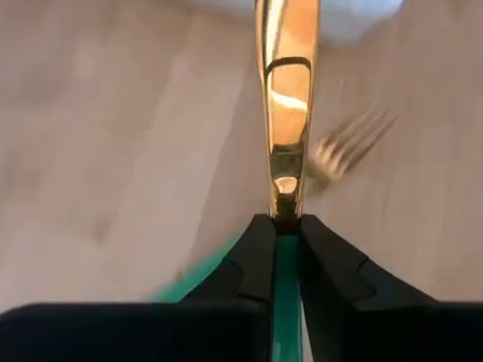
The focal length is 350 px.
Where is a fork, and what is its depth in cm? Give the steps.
Position in the image: (354, 136)
Opposite edges: (331, 131), (360, 159)
Size in the image = √((360 − 331)² + (159 − 131)²) = 40 px
Real size ≈ 2.5 cm
Distance from the camera = focal length × real size ÷ size in the image = 350 × 2.5 ÷ 40 = 21.9 cm
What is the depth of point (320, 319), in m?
0.076
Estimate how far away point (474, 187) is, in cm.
21.7
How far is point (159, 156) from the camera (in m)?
0.206
